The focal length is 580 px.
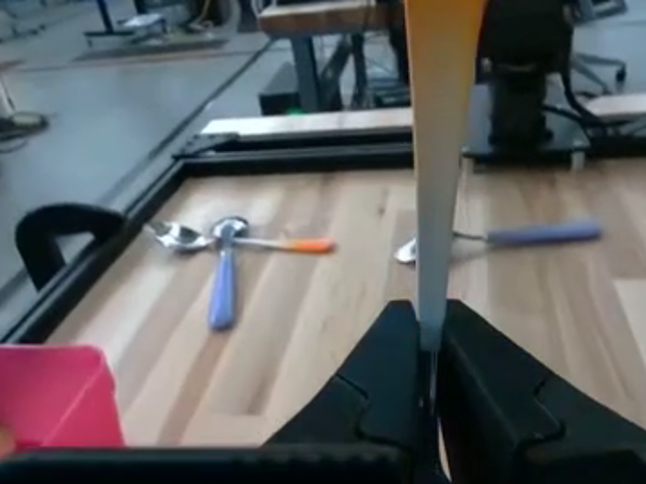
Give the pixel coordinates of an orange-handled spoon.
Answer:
[439, 62]

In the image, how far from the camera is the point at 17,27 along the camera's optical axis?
553.8 centimetres

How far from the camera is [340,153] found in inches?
23.90

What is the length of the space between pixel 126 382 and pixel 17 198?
2.86m

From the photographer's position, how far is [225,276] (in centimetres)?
46.3

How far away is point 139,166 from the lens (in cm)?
301.3

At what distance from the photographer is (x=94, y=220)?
1.718ft

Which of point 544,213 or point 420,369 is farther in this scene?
point 544,213

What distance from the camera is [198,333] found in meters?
0.42

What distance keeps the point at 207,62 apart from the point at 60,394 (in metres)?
4.56

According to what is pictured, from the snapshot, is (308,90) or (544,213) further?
(308,90)

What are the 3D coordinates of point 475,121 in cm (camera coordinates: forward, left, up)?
(59.9, -16.2, 12.7)

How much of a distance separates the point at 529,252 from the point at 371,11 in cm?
122.9

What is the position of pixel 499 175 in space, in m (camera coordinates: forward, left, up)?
(0.549, -0.171, 0.064)

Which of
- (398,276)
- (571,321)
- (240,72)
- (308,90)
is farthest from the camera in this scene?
(240,72)

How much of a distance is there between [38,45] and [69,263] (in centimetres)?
570.8

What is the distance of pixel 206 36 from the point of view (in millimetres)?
5258

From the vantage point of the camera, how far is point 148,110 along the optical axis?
12.377 feet
